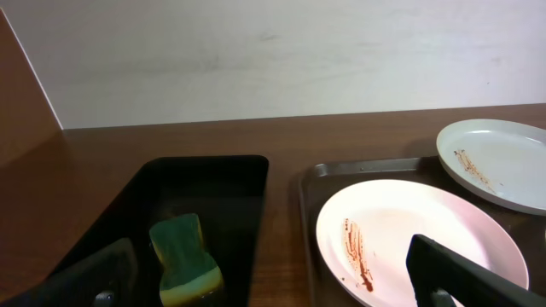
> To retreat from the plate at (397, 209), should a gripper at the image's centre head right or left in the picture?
left
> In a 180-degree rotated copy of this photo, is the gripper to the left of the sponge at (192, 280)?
yes
